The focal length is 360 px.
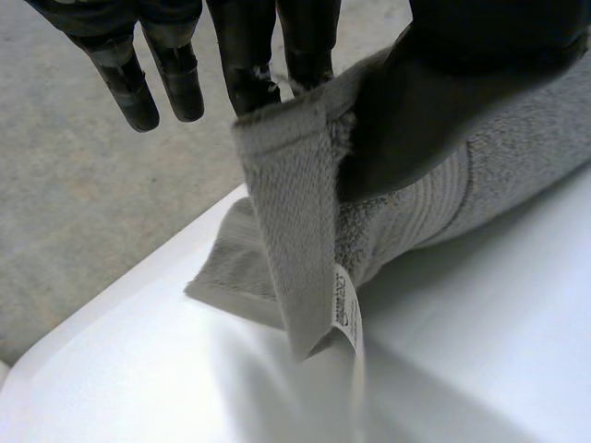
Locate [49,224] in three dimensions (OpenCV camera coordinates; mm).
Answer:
(-391, 0, 568)

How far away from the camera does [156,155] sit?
626mm

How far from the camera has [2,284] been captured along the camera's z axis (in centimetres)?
55.2

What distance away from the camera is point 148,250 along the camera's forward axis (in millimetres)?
641

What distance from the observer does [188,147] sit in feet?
2.13

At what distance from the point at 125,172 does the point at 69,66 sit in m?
0.17

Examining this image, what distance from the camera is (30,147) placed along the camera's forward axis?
542 mm

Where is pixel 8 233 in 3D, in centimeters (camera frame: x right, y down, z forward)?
(-43.7, 1.4, 54.6)

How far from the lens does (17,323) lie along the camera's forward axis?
0.57 m

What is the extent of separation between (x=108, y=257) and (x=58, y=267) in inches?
2.90

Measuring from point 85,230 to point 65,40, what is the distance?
0.29 meters

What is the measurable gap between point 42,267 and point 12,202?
10.8cm

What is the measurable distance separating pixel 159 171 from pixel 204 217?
0.366ft

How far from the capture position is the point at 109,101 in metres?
0.58

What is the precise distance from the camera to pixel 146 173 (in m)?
0.62

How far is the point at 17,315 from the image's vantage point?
1.858ft

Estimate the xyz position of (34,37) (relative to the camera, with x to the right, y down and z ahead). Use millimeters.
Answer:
(-382, -274, 525)

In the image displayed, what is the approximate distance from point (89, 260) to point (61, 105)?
24.9 cm
